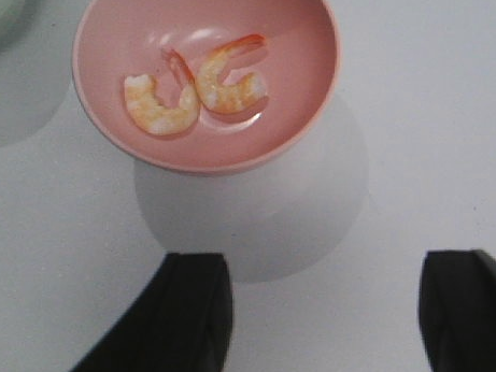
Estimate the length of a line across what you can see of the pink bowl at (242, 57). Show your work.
Real size ≈ 13.2 cm
Endpoints: (73, 57), (338, 57)
Size in pixels = 338 - 73 = 265 px
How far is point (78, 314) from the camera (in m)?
0.28
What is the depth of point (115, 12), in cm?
28.6
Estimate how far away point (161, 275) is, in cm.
10.3
